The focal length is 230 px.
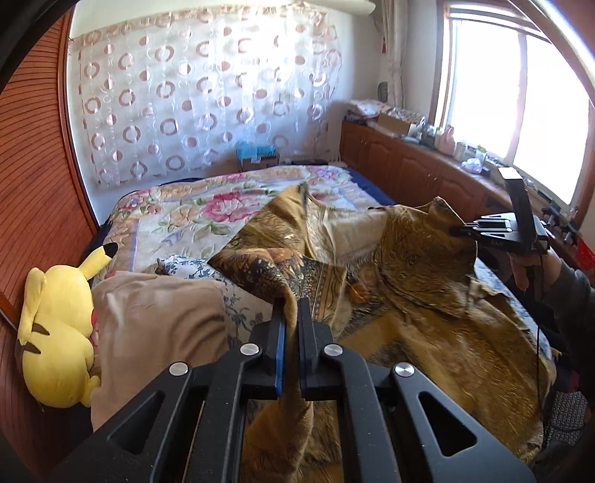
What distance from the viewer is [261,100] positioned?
155.2 centimetres

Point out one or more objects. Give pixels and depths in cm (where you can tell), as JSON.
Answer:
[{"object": "beige cushion", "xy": [156, 327], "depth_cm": 18.7}, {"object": "mustard patterned cloth", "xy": [409, 282]}, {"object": "yellow plush toy", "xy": [56, 327]}, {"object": "bed", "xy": [179, 207], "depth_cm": 93.2}]

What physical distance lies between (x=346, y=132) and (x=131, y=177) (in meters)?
1.94

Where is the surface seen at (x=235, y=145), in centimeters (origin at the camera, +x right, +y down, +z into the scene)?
(-47.1, -86.0, 170.6)

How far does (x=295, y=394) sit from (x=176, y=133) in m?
1.88

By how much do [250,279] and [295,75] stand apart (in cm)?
198.1

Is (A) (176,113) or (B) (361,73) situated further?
(B) (361,73)

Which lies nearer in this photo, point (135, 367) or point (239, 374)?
point (239, 374)

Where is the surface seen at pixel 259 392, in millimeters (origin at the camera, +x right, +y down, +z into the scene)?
(-11, 46, 64)

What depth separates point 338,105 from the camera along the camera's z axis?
5.852ft

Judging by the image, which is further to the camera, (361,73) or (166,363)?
(361,73)

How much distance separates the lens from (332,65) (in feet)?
4.94

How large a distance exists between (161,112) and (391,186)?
1871 millimetres

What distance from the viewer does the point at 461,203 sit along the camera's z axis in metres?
1.12

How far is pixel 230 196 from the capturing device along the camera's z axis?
103.0 cm

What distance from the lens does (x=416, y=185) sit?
1.42 metres

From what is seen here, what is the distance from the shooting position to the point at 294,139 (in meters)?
1.85

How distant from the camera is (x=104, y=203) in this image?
56.66 inches
